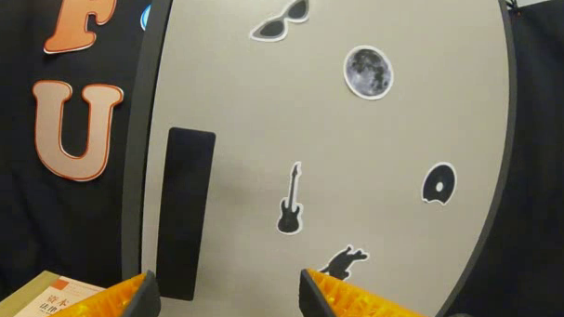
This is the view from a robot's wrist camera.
Give me the range from the camera to the shoe cabinet located at (x=332, y=138).
Answer:
24.1 cm
Give me the range from the camera to the orange-and-white cover located at (x=54, y=301).
Answer:
47.4 cm
Give me the range from the camera to the surface at (x=272, y=74).
Answer:
22.3 cm
Give me the range from the camera to the surface at (x=144, y=59).
Answer:
19.9 cm
